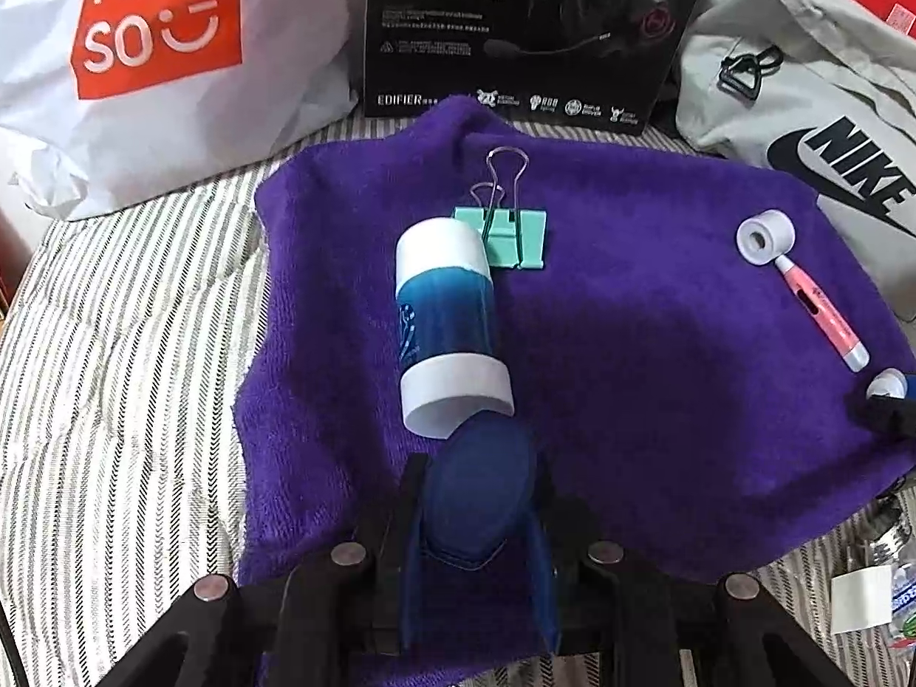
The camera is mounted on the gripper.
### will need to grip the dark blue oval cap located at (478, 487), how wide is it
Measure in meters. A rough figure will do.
My estimate is 0.02 meters.

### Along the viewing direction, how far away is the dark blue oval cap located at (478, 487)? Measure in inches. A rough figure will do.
Close to 4 inches.

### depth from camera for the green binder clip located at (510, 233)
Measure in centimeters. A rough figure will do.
About 19 centimeters from the camera.

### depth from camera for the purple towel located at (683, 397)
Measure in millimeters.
I'd estimate 180 millimeters.

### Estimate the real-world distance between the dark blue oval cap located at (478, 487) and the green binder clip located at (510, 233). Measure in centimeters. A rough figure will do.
It's about 13 centimeters.

